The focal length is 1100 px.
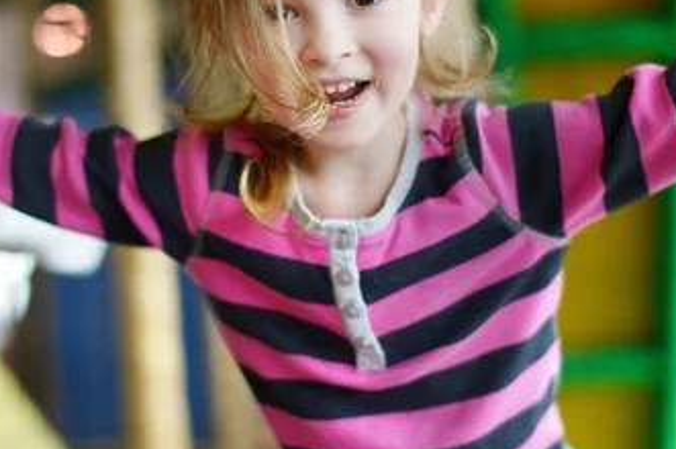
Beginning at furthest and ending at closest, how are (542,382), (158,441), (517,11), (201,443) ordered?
(201,443) > (517,11) > (158,441) > (542,382)

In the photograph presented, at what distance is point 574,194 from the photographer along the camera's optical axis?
2.49 ft

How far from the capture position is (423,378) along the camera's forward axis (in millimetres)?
807

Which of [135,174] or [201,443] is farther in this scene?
[201,443]

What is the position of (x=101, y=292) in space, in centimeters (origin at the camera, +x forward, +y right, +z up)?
(341, -73, -21)

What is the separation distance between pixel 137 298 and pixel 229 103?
77cm

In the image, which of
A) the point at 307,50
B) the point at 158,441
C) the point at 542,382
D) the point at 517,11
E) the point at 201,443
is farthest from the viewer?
the point at 201,443

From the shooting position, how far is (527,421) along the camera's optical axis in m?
0.84

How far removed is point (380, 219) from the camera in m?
0.78

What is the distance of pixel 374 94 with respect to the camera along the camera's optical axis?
75 cm

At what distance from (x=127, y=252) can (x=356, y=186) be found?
2.55 ft

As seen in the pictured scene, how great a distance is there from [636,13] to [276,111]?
3.98 ft

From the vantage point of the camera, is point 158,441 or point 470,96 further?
point 158,441

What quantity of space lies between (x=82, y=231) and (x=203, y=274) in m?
0.10

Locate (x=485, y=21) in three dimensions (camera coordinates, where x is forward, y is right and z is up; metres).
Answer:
(1.79, 0.24, 0.33)

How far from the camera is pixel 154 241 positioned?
83cm

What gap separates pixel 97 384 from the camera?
3.33 meters

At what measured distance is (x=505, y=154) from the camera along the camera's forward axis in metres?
0.78

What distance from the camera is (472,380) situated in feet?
2.67

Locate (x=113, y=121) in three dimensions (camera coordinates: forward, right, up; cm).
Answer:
(158, -33, 15)

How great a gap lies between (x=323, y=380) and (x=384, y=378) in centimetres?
5

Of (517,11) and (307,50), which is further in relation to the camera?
(517,11)

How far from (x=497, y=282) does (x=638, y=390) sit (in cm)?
126
